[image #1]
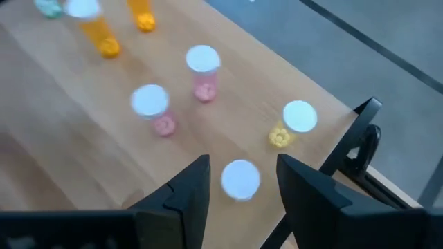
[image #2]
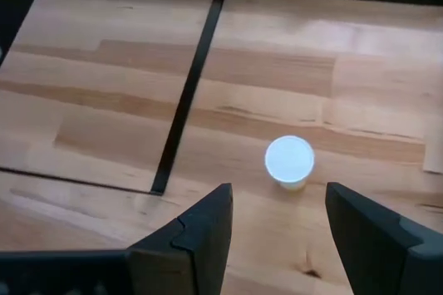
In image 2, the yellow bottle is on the right.
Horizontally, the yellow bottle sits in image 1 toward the left.
